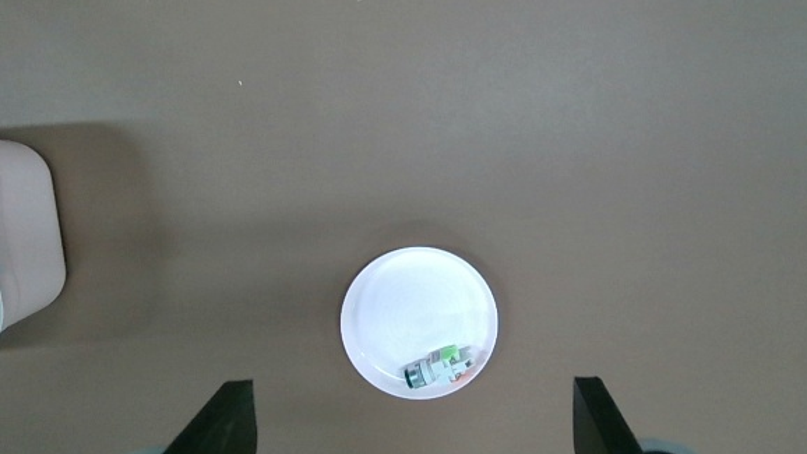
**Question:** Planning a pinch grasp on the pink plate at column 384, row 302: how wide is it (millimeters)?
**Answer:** 185

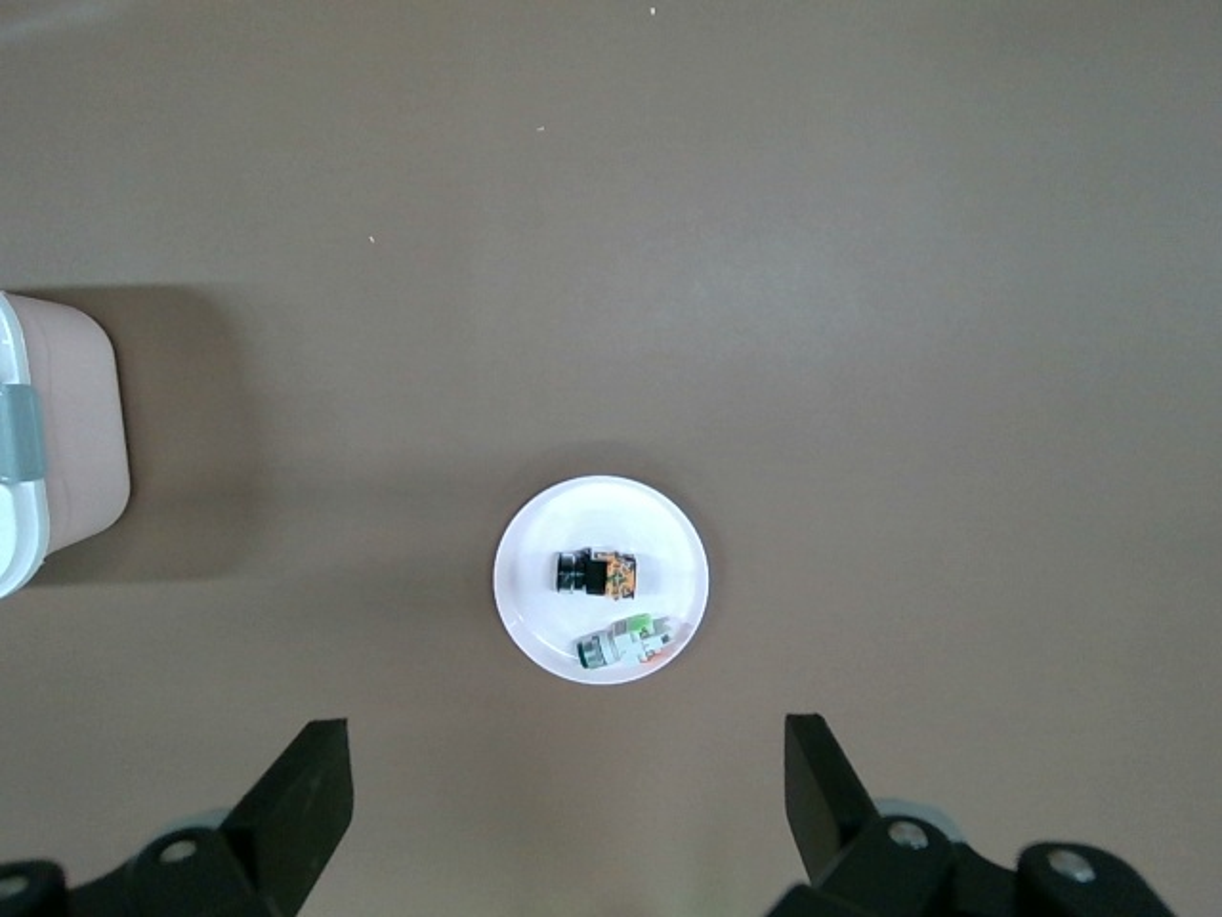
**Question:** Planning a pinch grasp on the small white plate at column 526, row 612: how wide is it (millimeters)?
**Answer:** 187

